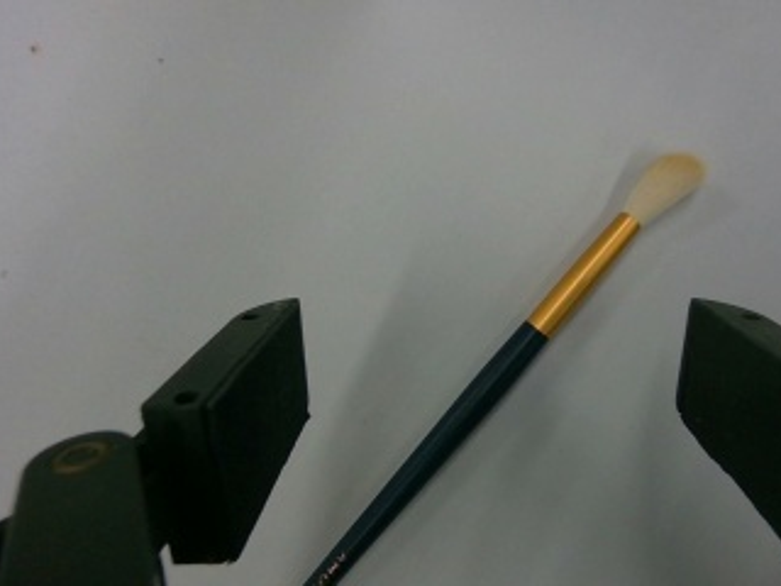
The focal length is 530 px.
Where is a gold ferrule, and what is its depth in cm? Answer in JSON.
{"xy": [565, 299], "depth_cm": 13.3}
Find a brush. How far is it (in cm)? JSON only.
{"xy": [672, 177], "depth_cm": 13.5}
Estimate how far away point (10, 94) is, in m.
0.147
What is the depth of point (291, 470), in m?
0.139
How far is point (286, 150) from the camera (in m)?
0.142
